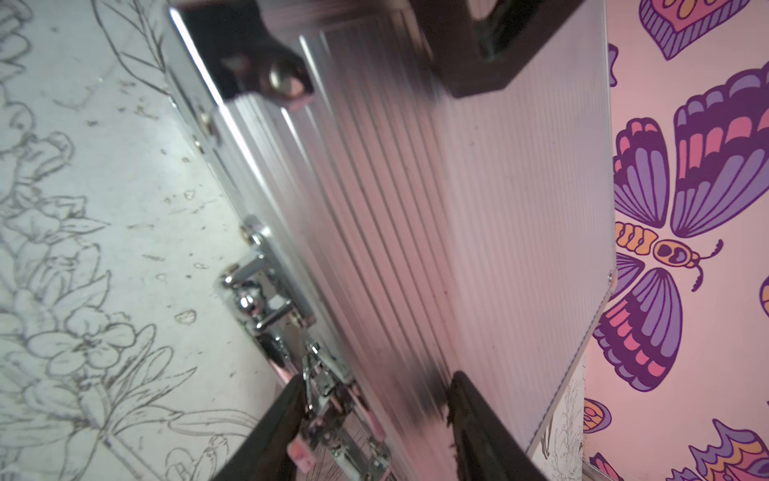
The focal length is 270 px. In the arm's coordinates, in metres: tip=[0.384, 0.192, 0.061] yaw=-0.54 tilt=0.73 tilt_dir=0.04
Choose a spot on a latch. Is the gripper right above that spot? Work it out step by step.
Latch: pixel (329, 387)
Going straight down, the gripper lands at: (379, 390)
Error right in the image ≈ -0.016 m
Error up in the image ≈ 0.005 m
Image right, in the arm's axes = (cos(yaw), sin(yaw)) = (cos(-0.54), sin(-0.54)) = (0.858, -0.514)
Image up, in the arm's axes = (-sin(yaw), cos(yaw)) = (0.514, 0.858)
Move = error right × image right + error up × image up = -0.016 × (0.858, -0.514) + 0.005 × (0.514, 0.858) = (-0.011, 0.013) m
Target = tip + move = (0.384, 0.192) + (-0.011, 0.013) = (0.373, 0.205) m
Length of the move = √((-0.011)² + 0.013²) = 0.017 m
Lined up (within 0.02 m)? 0.017 < 0.02, so yes
